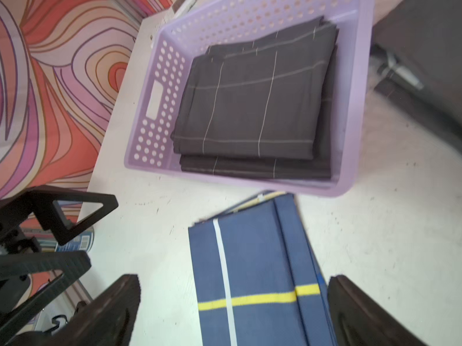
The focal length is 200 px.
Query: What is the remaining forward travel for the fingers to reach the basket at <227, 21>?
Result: About 0.317 meters.
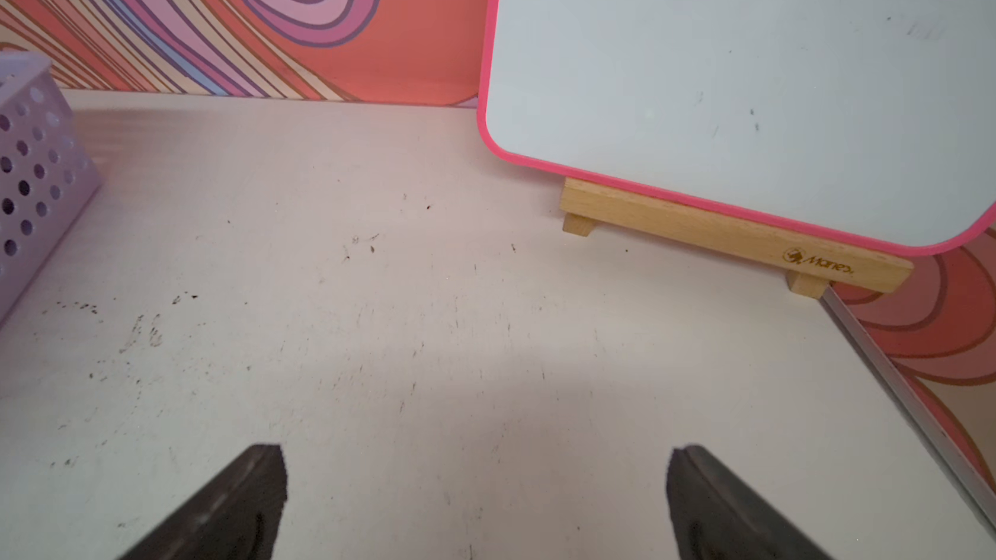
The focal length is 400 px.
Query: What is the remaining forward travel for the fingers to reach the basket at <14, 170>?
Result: About 0.144 meters.
